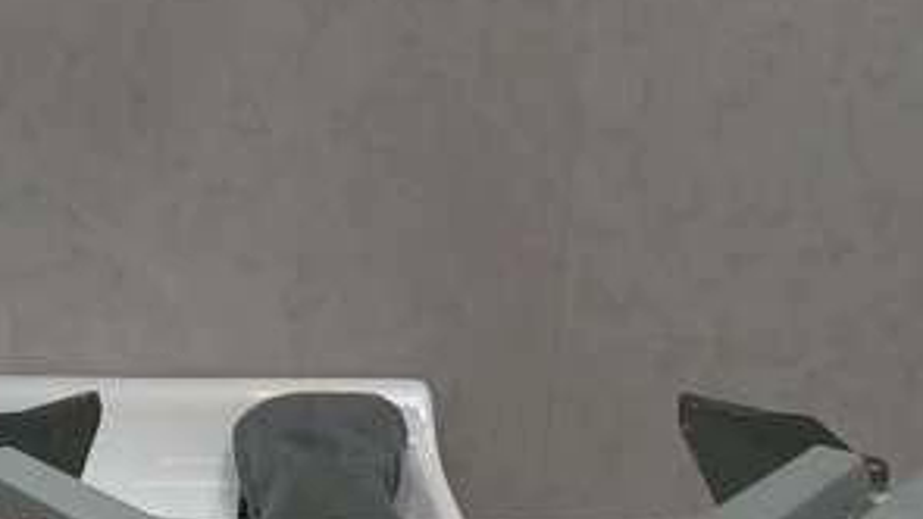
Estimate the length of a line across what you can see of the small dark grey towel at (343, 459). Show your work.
Actual span ~ 8.5 cm
Endpoints: (236, 459), (402, 459)
Span in the image = 402 - 236 = 166 px
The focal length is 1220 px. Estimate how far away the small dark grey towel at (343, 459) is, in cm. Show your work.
Depth = focal length * actual span / span in the image = 1220 * 8.5 / 166 = 62.5 cm
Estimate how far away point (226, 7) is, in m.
0.652
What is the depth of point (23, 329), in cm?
67.2
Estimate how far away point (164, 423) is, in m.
0.665
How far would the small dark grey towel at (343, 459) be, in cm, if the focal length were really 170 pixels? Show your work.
Depth = focal length * actual span / span in the image = 170 * 8.5 / 166 = 8.7 cm
